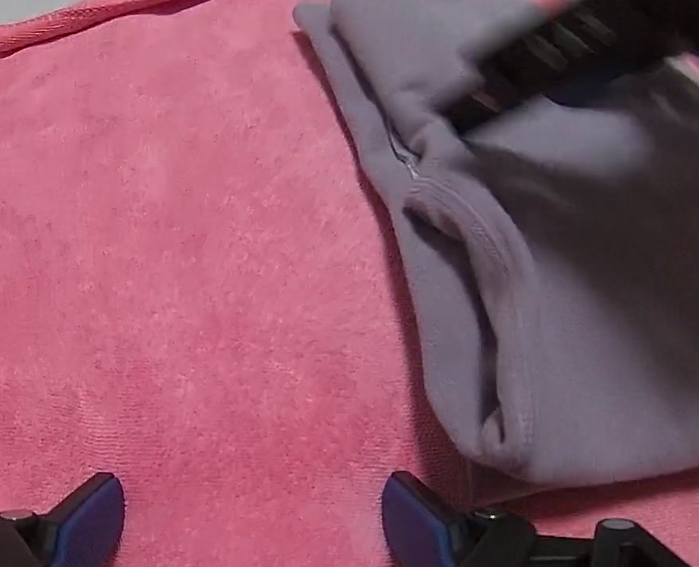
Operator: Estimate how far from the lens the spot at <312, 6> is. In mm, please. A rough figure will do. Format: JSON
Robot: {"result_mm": 274}
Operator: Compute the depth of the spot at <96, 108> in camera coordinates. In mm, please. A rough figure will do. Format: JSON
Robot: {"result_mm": 229}
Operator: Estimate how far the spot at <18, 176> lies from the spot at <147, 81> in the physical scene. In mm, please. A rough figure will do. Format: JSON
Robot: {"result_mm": 73}
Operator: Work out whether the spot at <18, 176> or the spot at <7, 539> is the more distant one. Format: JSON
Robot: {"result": "spot at <18, 176>"}
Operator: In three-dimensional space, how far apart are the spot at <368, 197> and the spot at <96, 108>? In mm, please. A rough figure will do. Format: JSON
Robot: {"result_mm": 123}
